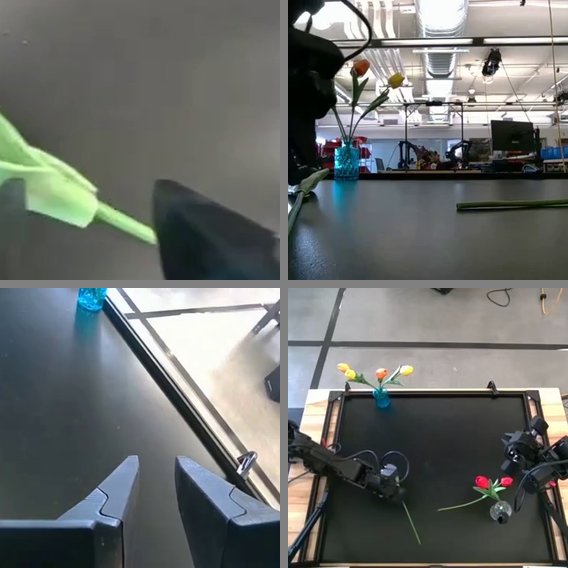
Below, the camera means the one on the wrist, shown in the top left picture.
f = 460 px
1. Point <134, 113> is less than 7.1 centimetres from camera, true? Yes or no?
No.
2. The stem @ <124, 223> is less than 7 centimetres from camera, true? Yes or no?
No.
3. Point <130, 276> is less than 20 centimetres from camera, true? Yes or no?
Yes.
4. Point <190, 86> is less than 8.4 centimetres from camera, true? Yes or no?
No.
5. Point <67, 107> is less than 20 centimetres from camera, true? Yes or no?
Yes.
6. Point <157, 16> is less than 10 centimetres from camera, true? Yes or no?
No.
